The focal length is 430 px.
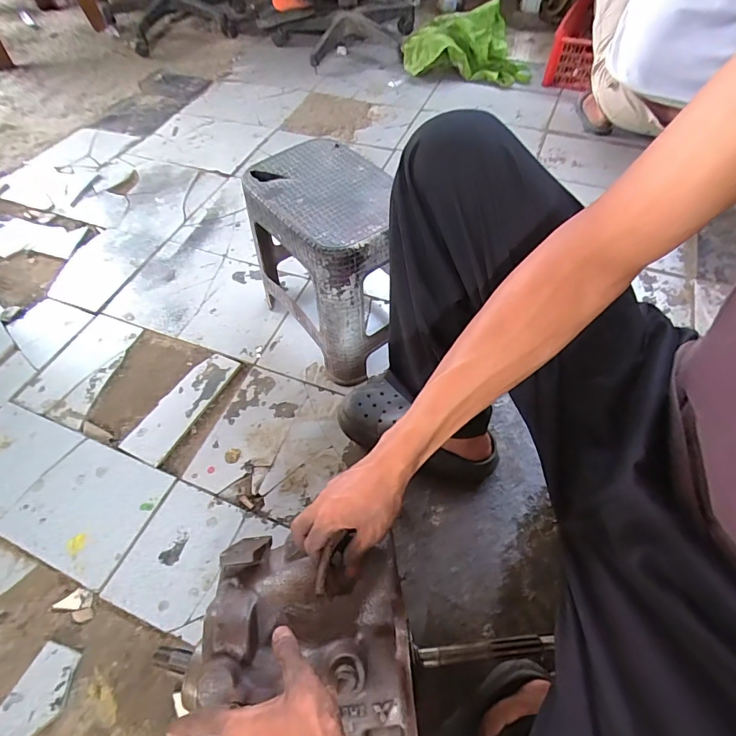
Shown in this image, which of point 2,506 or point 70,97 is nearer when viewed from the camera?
point 2,506

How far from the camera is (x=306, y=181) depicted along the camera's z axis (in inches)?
27.21

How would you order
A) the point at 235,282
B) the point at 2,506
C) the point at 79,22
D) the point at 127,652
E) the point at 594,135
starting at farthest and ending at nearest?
the point at 79,22, the point at 594,135, the point at 235,282, the point at 2,506, the point at 127,652

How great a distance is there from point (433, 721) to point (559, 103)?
1628 millimetres

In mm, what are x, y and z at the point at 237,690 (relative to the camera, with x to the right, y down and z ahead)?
(-123, 303, 405)

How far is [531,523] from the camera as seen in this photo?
0.671m

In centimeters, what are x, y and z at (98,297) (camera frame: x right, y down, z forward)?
(-61.9, -16.3, 98.7)

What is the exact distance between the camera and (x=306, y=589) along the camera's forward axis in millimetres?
452

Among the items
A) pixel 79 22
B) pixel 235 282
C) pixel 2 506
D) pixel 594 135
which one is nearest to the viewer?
pixel 2 506

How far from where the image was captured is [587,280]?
12.71 inches

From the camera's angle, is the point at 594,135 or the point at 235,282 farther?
the point at 594,135

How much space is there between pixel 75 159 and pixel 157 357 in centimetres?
86.7

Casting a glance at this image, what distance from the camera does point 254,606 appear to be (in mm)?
445

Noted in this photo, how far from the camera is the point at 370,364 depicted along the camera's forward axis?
0.833 metres

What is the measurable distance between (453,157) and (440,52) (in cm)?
135.5

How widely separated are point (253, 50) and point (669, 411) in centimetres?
201.2

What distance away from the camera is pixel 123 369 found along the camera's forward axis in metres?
0.867

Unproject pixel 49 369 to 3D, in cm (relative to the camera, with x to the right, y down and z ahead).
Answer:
(-64.2, 0.4, 86.7)

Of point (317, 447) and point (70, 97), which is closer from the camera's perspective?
point (317, 447)

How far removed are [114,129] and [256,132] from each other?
485 mm

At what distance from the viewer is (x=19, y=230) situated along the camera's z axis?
1128 millimetres

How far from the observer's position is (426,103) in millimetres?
1398

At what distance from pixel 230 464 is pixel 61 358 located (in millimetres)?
456
